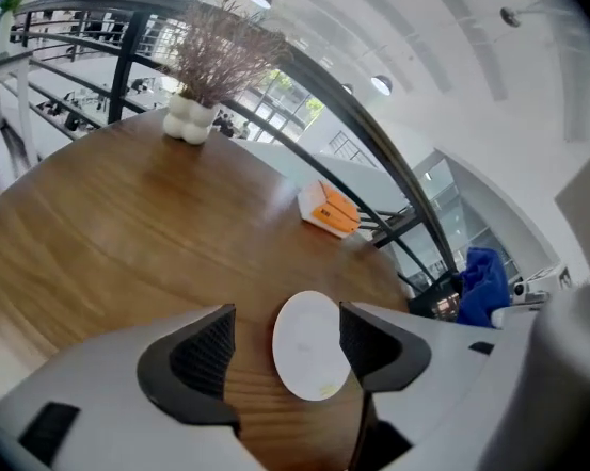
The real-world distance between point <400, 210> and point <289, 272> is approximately 2.973 meters.
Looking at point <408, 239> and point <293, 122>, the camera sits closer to point <408, 239>.
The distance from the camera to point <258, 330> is 0.175 meters.
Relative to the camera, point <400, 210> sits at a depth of 2.532 meters.
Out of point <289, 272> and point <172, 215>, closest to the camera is point <172, 215>.
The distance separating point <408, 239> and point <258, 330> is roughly 5.044 meters.
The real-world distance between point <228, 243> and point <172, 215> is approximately 0.083 meters.
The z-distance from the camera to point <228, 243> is 0.210 meters.
